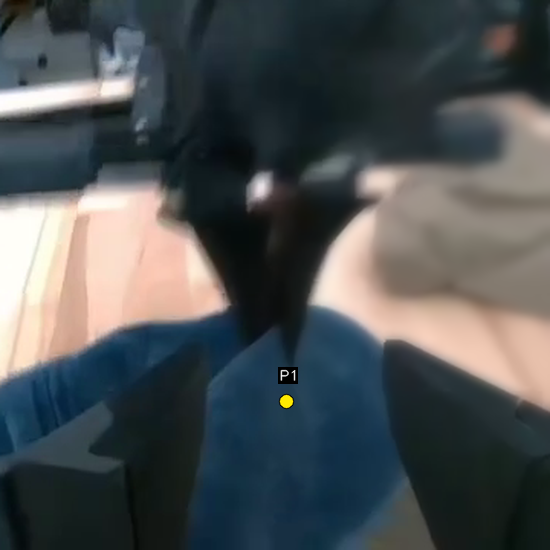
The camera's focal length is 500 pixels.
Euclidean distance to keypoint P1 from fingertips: 0.07 m
